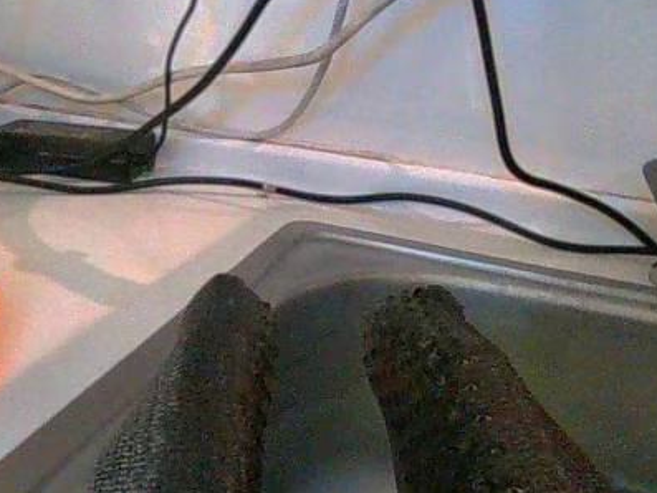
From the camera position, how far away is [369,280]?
1.326ft

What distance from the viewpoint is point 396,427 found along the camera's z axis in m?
0.089

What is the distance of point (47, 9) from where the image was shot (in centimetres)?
54.2

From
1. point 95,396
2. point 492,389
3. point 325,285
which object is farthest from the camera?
point 325,285

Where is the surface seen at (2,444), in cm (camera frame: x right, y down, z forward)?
(-11.8, 7.1, 22.7)

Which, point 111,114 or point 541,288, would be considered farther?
point 111,114

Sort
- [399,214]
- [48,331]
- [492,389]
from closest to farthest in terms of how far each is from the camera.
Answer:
[492,389] → [48,331] → [399,214]

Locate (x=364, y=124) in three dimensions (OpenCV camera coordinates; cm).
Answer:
(2.6, -9.1, 50.2)

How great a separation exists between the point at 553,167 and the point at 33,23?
43.8 centimetres

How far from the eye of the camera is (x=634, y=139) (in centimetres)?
45.5

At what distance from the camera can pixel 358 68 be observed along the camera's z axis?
484 mm

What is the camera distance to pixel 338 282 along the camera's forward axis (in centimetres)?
39.7

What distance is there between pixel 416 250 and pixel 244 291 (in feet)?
1.127

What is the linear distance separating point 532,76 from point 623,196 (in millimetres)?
104

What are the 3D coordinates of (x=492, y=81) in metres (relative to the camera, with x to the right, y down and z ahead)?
(0.094, -0.096, 0.394)

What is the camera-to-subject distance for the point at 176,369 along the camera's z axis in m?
0.075

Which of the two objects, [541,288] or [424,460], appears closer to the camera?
[424,460]

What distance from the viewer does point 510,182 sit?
18.85 inches

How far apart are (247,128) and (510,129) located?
0.200 meters

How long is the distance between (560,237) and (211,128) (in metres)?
0.279

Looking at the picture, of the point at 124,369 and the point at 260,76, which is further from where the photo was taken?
the point at 260,76

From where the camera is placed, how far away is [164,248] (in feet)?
1.340

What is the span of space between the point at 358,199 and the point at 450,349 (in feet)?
1.391
